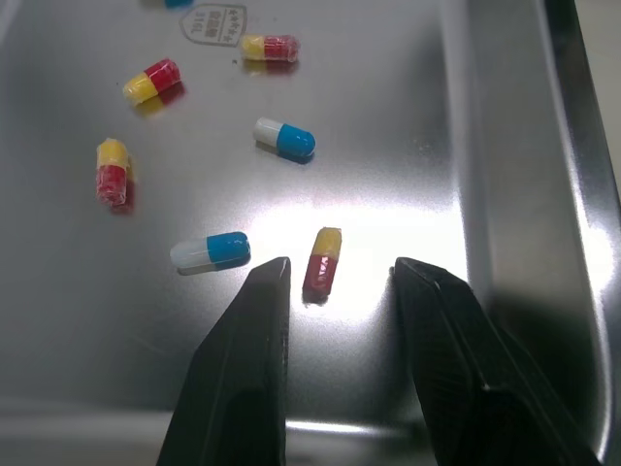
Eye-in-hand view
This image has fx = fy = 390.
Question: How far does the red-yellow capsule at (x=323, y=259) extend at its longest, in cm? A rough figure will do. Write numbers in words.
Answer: two centimetres

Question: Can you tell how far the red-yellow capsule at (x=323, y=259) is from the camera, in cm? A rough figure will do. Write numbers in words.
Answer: ten centimetres

